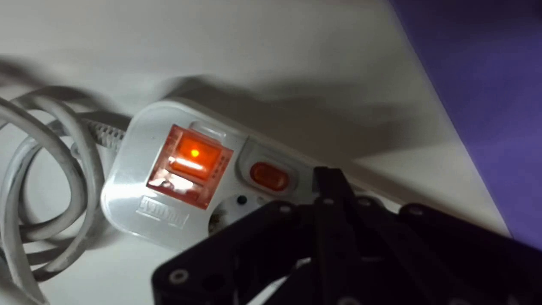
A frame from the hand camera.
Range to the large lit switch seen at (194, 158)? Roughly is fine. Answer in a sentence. The large lit switch seen at (194, 158) is at a depth of 16 cm.
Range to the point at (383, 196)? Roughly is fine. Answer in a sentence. The point at (383, 196) is at a depth of 20 cm.
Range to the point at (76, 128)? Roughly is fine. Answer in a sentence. The point at (76, 128) is at a depth of 16 cm.
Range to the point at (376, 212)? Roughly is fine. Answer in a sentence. The point at (376, 212) is at a depth of 12 cm.
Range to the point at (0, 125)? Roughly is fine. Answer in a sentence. The point at (0, 125) is at a depth of 18 cm.
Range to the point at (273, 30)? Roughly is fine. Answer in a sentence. The point at (273, 30) is at a depth of 19 cm.
